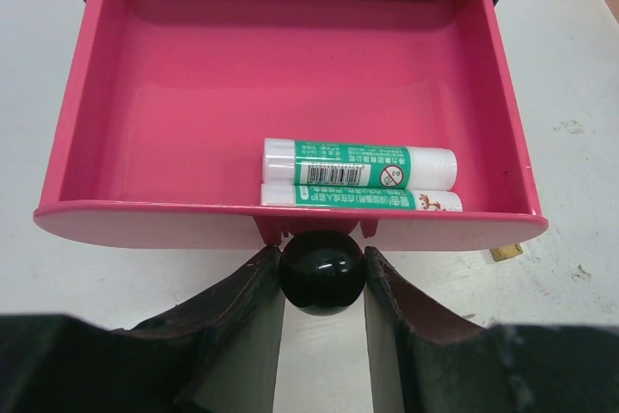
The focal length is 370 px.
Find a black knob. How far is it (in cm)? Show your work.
Position in the image: (322, 271)
Edge pixels: (322, 231), (322, 315)
Span in the image = 315 - 231 = 84 px
Real span ≈ 2.9 cm
Distance from the camera = focal length × real span / span in the image = 370 × 2.9 / 84 = 12.8 cm
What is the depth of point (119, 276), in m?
0.25
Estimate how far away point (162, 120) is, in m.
0.17
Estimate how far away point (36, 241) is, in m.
0.25
